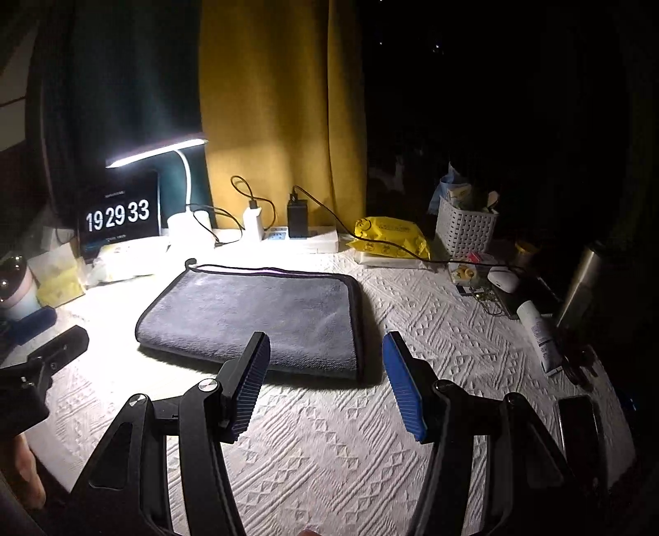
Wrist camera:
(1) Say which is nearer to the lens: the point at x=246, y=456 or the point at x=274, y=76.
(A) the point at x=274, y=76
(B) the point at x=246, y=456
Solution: (B)
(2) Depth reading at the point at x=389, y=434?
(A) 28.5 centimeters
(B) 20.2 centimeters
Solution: (B)
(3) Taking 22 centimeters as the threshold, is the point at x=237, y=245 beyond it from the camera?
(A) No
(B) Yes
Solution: (B)
